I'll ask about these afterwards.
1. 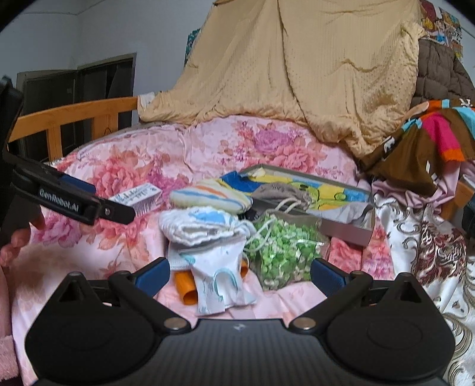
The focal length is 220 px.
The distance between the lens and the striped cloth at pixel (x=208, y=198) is 31.2 cm.
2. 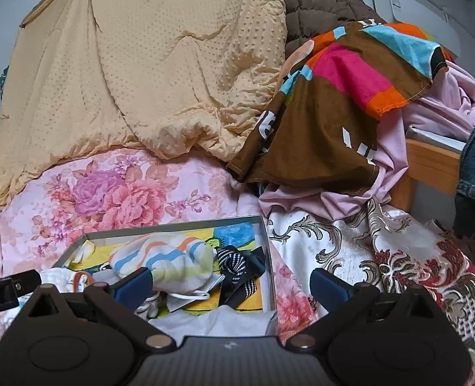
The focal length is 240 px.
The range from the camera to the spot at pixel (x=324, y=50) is 37.2 cm.
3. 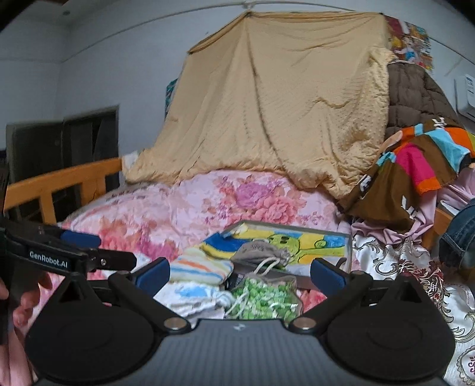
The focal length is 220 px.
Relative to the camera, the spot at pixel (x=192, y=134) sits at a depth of 107.2 cm.
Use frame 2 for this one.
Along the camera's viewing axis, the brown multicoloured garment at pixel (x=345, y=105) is 33.3 cm out.
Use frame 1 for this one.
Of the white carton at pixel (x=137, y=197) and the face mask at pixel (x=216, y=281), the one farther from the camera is the white carton.
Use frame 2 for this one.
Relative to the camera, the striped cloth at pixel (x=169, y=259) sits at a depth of 22.5 cm.
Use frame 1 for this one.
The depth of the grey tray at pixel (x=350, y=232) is 35.4 cm.
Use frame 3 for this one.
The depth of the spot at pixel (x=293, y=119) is 97.0 cm.
